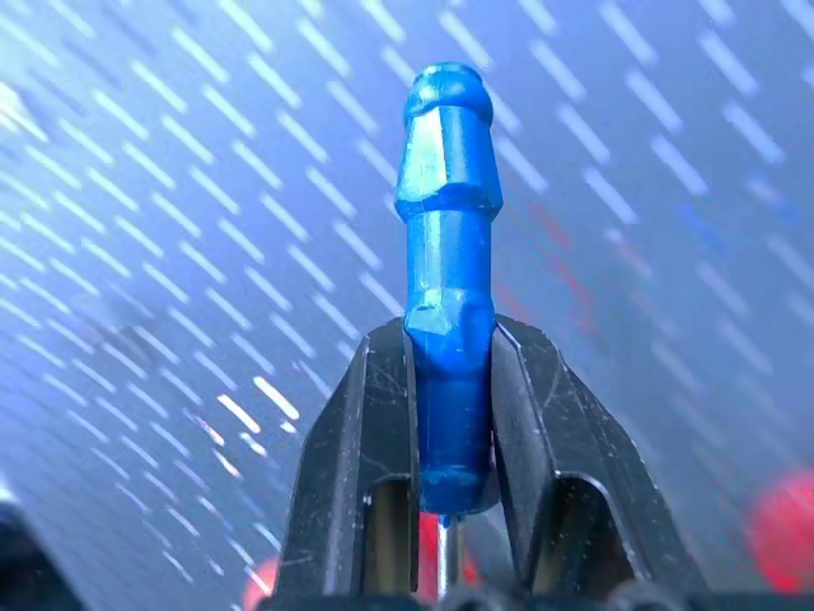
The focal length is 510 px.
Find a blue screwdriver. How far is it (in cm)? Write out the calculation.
Pixel: (445, 256)
Opposite edges: (406, 329), (492, 329)
Apparent size = 492 − 406 = 86 px
Physical size ≈ 1.6 cm
Distance = focal length × physical size / apparent size = 510 × 1.6 / 86 = 9.5 cm
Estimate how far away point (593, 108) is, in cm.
16.9
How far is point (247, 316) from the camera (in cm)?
20.8
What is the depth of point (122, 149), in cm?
20.5
